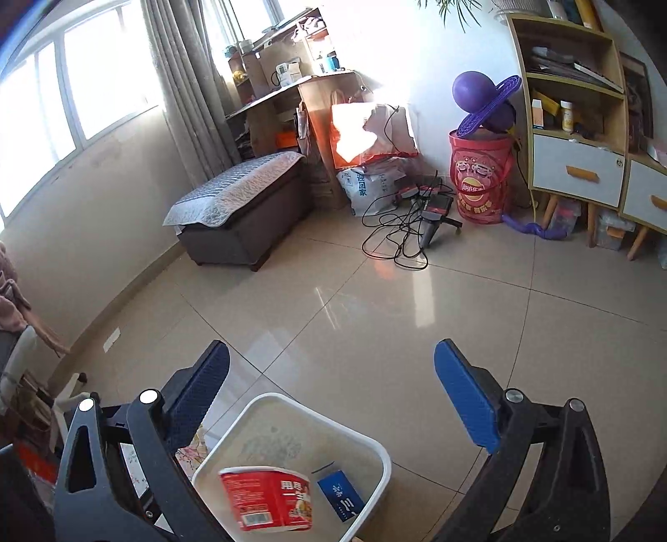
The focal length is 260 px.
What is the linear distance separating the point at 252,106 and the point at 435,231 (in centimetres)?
117.9

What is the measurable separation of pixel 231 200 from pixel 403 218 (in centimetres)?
71.8

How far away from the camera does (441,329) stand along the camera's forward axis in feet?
2.035

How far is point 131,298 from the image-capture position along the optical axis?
1351 millimetres

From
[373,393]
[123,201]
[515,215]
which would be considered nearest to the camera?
[373,393]

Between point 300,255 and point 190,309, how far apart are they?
57.0 cm

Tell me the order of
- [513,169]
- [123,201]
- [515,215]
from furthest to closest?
[123,201]
[515,215]
[513,169]

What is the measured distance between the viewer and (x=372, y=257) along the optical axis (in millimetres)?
932

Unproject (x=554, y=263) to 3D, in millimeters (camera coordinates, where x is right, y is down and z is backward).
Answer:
(738, -31, -625)

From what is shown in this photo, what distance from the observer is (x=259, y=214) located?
105.1 centimetres

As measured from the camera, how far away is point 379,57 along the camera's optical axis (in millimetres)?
867

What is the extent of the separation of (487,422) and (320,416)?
26.7 cm

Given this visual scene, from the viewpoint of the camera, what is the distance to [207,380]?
8.5 cm

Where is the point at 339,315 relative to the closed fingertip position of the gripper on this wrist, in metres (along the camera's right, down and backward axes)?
(0.015, 0.093, -0.640)

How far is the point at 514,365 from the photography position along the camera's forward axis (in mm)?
465

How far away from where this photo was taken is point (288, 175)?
3.856 feet

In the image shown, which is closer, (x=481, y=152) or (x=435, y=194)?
(x=481, y=152)

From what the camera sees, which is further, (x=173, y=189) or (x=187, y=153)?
(x=173, y=189)

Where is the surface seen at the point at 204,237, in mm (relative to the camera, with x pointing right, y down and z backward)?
(-596, -163, -1079)

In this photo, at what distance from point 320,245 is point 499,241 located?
28.62 inches

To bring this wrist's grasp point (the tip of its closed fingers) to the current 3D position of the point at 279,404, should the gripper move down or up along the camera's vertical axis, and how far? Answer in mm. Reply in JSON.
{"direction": "down", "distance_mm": 149}

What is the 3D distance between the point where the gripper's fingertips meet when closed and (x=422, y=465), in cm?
46.7

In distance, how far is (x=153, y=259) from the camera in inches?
57.75

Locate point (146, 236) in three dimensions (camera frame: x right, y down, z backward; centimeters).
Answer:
(-126.2, -24.6, -139.4)

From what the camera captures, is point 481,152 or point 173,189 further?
point 173,189

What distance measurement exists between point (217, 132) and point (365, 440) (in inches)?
68.15

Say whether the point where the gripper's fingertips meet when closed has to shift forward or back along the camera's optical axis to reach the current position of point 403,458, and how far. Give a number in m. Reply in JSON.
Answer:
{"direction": "forward", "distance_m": 0.280}
